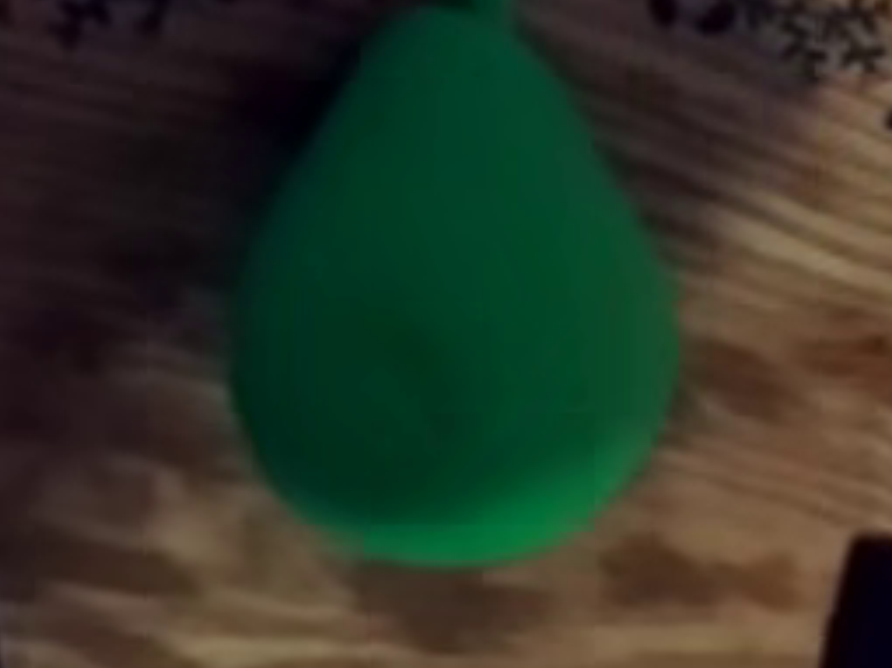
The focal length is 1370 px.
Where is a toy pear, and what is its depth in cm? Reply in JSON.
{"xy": [449, 313], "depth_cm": 17.2}
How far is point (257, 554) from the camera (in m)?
0.234
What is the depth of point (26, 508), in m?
0.222
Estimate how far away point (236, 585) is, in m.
0.234
